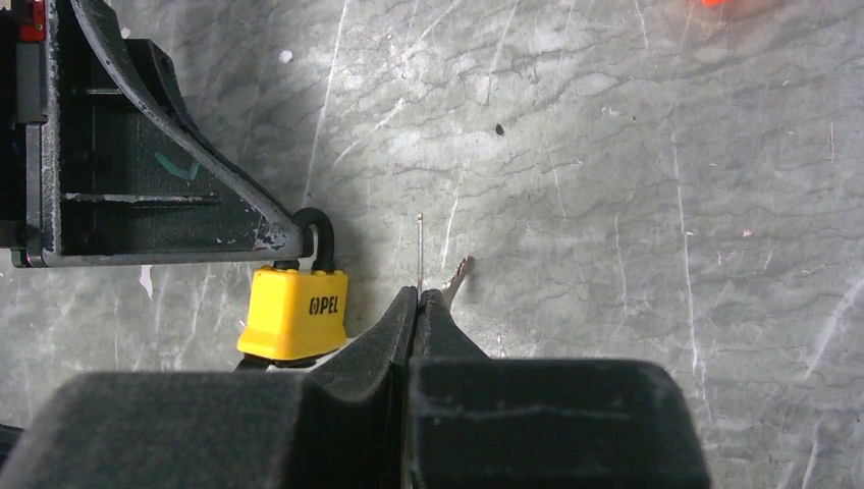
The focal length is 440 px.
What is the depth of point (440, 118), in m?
0.188
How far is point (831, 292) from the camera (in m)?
0.148
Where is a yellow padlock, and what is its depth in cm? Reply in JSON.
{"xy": [295, 325], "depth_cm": 17.4}
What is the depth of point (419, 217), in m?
0.197
